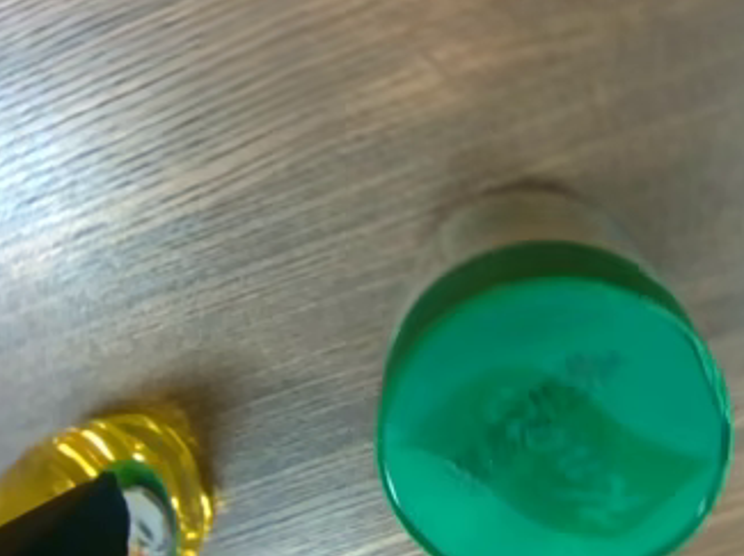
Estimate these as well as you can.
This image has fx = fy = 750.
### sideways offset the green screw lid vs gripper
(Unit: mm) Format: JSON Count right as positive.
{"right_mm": 13}

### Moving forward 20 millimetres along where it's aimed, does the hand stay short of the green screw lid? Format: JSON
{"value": true}

